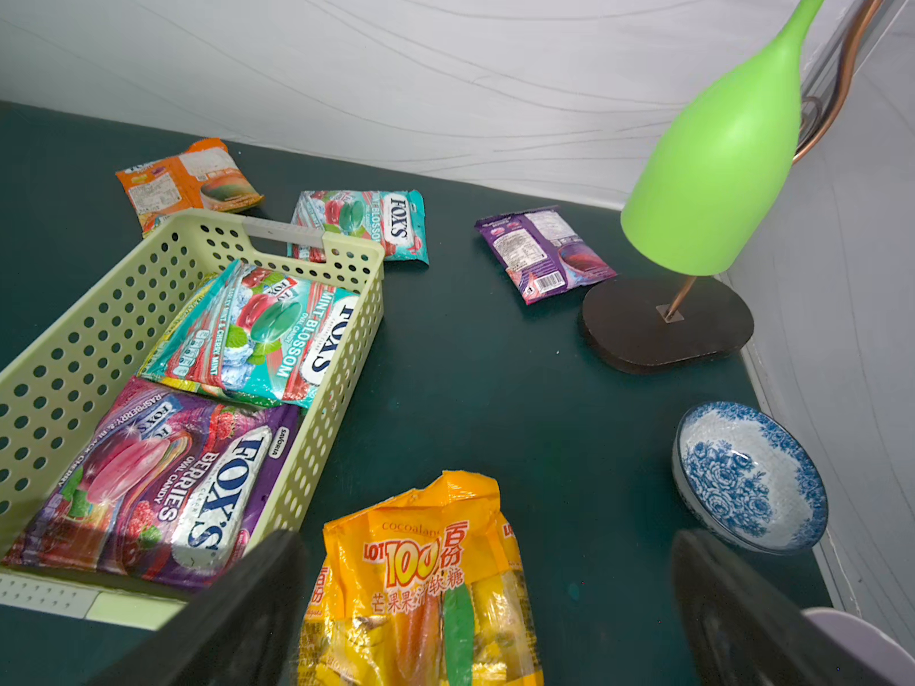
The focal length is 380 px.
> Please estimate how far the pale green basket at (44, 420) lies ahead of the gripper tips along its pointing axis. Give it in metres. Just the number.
0.161
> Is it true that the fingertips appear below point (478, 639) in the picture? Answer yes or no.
no
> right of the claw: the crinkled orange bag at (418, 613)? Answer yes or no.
no
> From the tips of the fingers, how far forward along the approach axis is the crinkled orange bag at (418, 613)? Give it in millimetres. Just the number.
76
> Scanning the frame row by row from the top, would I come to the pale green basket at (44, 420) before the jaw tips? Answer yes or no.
yes
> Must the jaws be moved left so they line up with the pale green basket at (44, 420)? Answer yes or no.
yes
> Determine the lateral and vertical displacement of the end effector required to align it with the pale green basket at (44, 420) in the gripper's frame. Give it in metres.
0.323 to the left and 0.090 down
